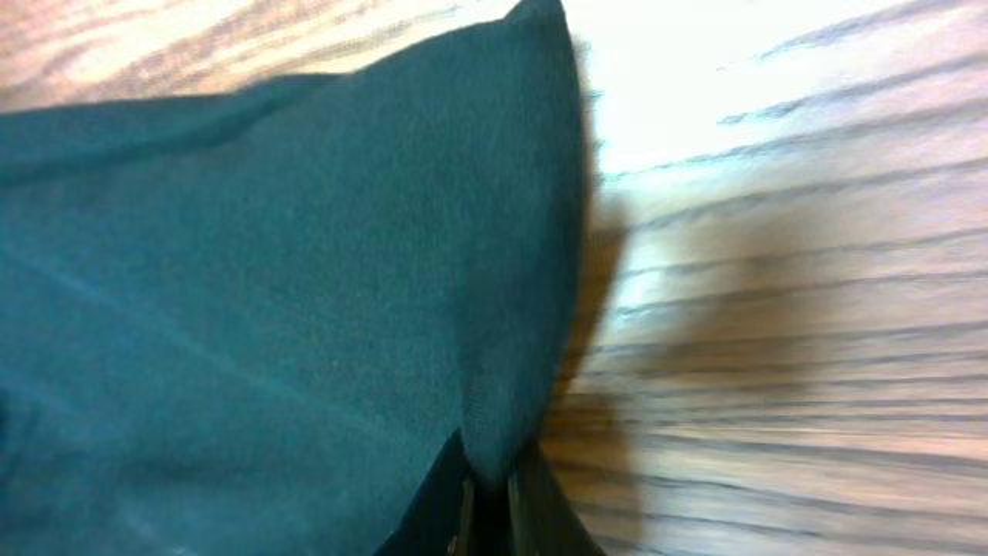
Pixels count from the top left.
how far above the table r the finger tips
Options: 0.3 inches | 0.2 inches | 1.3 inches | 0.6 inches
1.3 inches
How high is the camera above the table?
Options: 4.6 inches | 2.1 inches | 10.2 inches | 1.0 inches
4.6 inches
